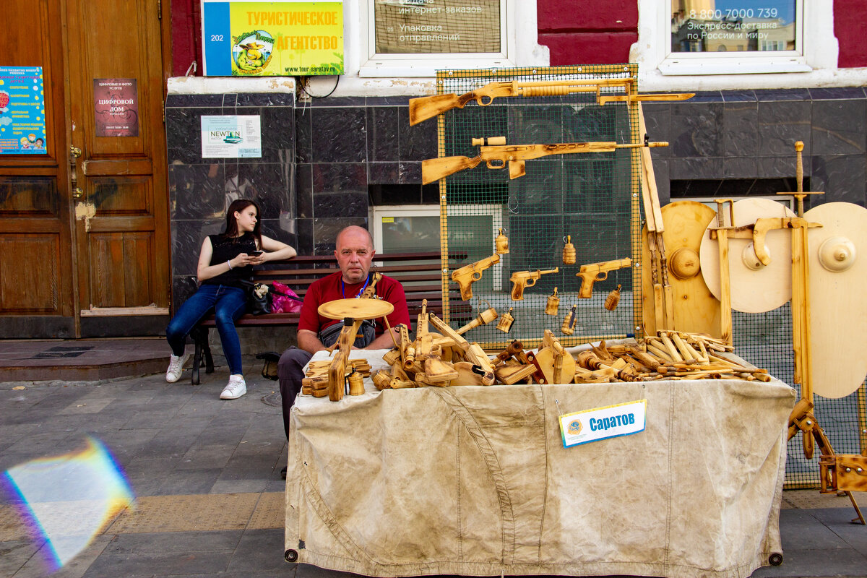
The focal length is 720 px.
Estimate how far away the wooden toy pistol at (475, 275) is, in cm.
388.5
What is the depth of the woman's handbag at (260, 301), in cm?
594.5
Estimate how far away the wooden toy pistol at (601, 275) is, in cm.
394.1
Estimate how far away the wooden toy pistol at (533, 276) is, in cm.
394.7
